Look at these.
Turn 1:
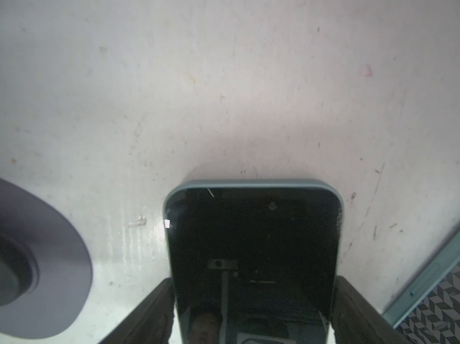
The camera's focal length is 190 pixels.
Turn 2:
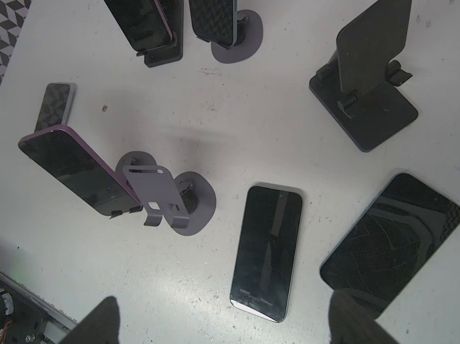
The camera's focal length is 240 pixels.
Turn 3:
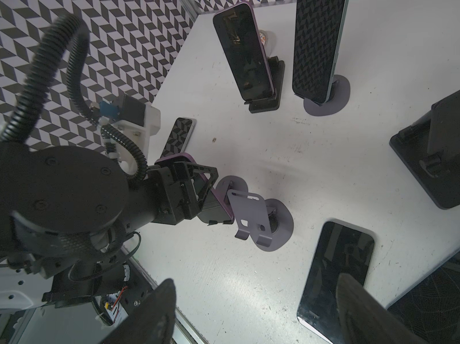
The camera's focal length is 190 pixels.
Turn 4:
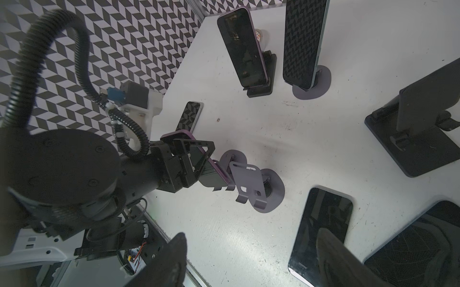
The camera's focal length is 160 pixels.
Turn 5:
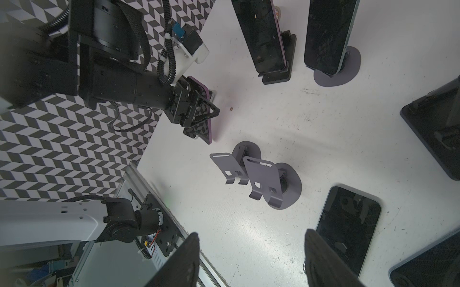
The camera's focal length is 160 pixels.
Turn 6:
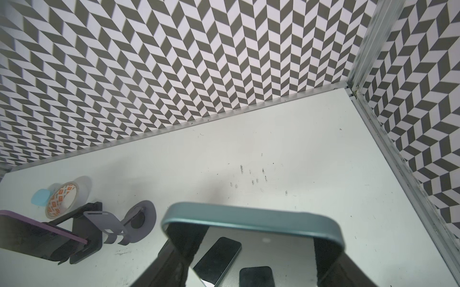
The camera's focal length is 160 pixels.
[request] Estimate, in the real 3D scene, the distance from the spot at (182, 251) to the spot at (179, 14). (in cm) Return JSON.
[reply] {"answer_cm": 35.4}
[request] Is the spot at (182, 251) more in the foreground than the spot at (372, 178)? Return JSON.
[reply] {"answer": true}
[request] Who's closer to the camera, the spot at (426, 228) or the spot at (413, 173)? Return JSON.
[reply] {"answer": "spot at (426, 228)"}
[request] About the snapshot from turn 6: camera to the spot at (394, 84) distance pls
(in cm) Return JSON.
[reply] {"answer_cm": 34.7}
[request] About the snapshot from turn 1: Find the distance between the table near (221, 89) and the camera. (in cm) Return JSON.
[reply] {"answer_cm": 7.6}
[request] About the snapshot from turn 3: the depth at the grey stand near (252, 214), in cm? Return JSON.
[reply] {"answer_cm": 26.1}
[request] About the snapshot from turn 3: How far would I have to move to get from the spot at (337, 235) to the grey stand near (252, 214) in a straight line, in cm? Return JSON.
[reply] {"answer_cm": 13.1}
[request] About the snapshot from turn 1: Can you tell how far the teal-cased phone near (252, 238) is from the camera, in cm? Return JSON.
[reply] {"answer_cm": 7.9}
